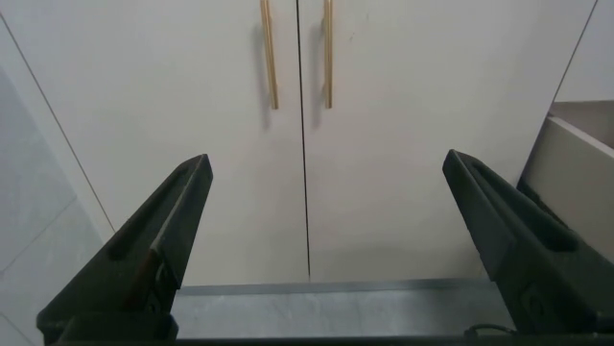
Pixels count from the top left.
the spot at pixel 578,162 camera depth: 46.2 centimeters
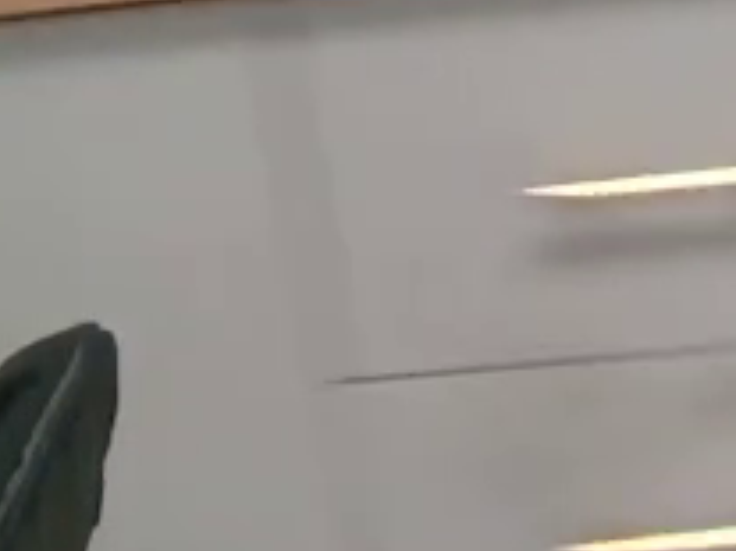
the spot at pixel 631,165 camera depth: 59.4 centimeters
